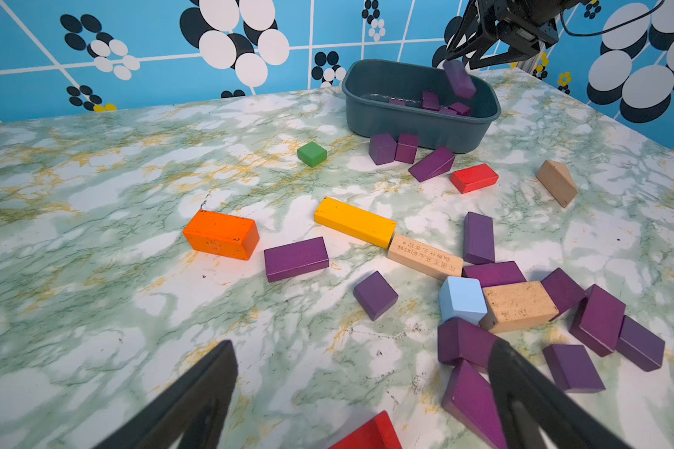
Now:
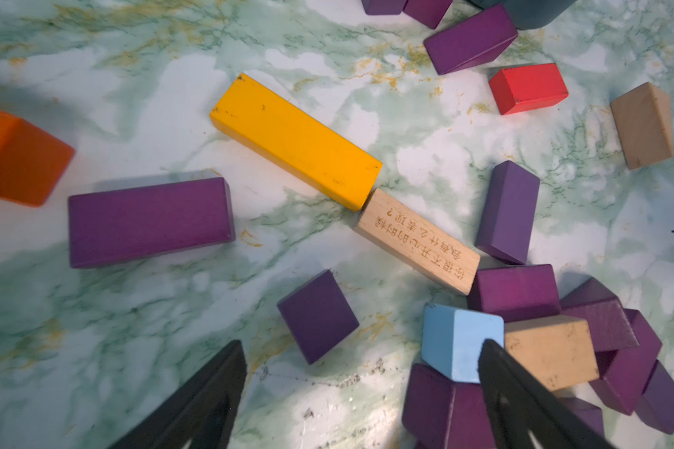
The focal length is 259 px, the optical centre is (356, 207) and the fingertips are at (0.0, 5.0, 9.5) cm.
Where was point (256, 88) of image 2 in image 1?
[332, 200]
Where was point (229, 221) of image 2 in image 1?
[327, 253]
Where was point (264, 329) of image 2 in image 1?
[348, 308]
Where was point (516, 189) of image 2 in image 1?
[477, 224]
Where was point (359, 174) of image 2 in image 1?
[385, 227]
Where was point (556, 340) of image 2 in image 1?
[519, 291]
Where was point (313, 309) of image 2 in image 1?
[372, 289]
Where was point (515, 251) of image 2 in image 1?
[485, 254]
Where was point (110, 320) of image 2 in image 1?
[277, 305]
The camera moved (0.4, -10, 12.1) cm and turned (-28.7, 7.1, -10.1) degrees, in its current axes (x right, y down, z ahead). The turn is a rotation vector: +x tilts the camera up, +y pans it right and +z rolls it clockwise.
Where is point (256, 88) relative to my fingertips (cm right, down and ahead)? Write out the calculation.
Same point in image 1: (332, 200)
Lens distortion: small
With the camera's turn undone = (332, 200) rotated by (28.7, -7.1, 10.1) degrees = (307, 46)
Parallax in x = 307 - 256 = 51 px
Pixels from centre = 307 - 356 = -49 px
Depth = (focal length × move right - pixels from centre × move ahead) / parallax = (259 × 0.4 - (-49) × 12.1) / 51 = (103.6 - (-592.9)) / 51 = 696.5 / 51 = 13.7 cm
Right of the camera ≈ -5.4 cm
Down from the camera ≈ -5.9 cm
From the fingertips = (right, down, depth) - fingertips = (-5.4, -5.9, 13.7) - (0.0, 5.0, 9.5) = (-5.4, -10.9, 4.2) cm
Would the fingertips close on that exact spot? no
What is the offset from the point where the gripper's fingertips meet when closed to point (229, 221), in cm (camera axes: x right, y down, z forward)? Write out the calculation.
Same point in image 1: (327, 253)
Lens distortion: small
With the camera's turn undone = (327, 253) rotated by (28.7, -7.1, 10.1) degrees = (295, 110)
Parallax in y = 110 - 221 = -111 px
Pixels from centre = 110 - 207 = -97 px
Depth = (focal length × move down - pixels from centre × move ahead) / parallax = (259 × (-10) - (-97) × 12.1) / (-111) = (-2590 - (-1173.7)) / (-111) = -1416.3 / (-111) = 12.8 cm
Right of the camera = (x - centre x) × depth / focal length = (229 - 356) × 12.8 / 259 = -6.3 cm
Down from the camera = (y - centre y) × depth / focal length = (221 - 207) × 12.8 / 259 = 0.7 cm
From the fingertips = (right, down, depth) - fingertips = (-6.3, 0.7, 12.8) - (0.0, 5.0, 9.5) = (-6.3, -4.3, 3.3) cm
Would the fingertips close on that exact spot? no
